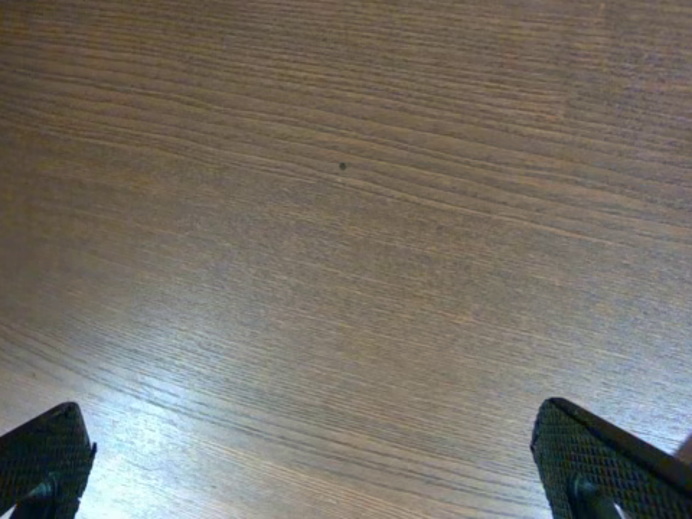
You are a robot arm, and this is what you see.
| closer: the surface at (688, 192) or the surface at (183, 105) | surface at (688, 192) |
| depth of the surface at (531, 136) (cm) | 23 |
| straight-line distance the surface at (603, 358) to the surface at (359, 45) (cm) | 20 |
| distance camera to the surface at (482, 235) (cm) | 24 |
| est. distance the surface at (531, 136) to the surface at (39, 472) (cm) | 23 |
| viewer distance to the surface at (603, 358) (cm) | 24 |
